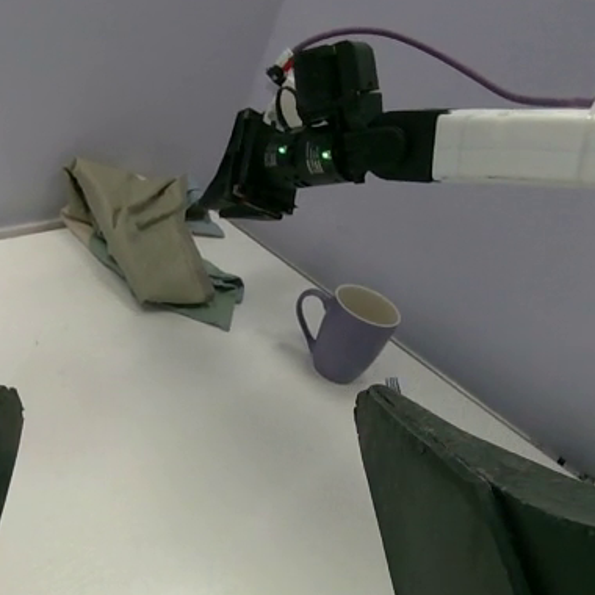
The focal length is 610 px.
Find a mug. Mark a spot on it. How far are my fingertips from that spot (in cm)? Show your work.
Where the fingertips would meet: pixel (187, 390), depth ~ 14.9 cm
Mug: pixel (348, 331), depth ~ 70.6 cm
Forward = object depth - fingertip depth = 70.6 - 14.9 = 55.7 cm
Right of the fingertips ~ 16.4 cm
Down from the fingertips ~ -0.8 cm
Straight-line distance = sqrt(forward**2 + right**2 + down**2) = sqrt(55.7**2 + 16.4**2 + (-0.8)**2) = 58.1 cm
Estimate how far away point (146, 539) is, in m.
0.497
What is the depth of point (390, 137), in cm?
49.6
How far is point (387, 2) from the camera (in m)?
0.809
